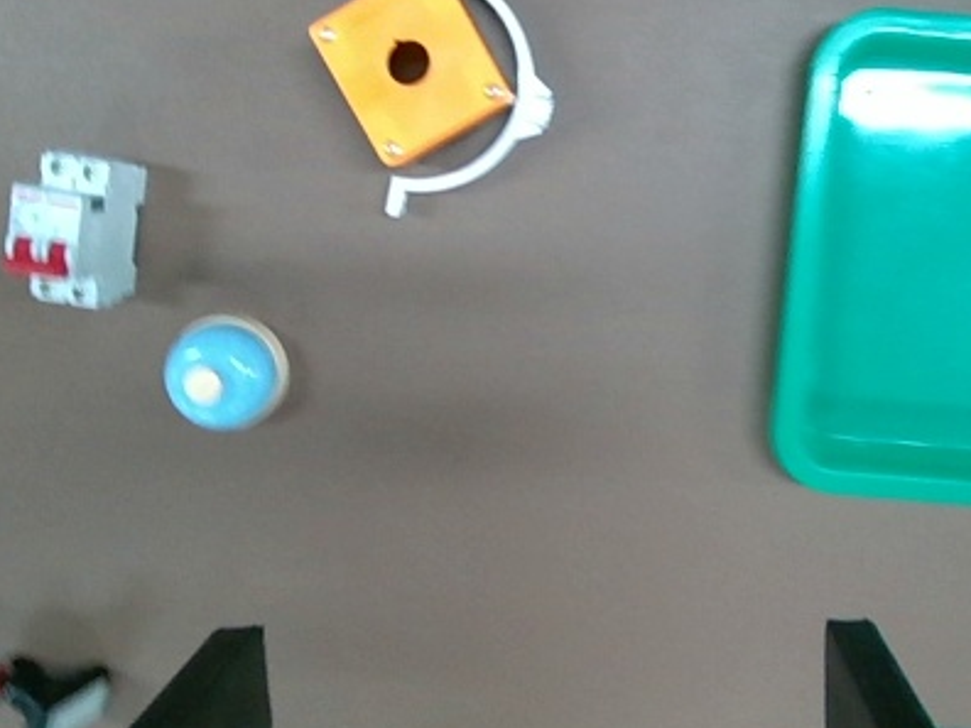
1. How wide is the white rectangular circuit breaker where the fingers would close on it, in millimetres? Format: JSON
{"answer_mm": 64}
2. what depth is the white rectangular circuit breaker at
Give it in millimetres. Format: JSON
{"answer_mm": 472}
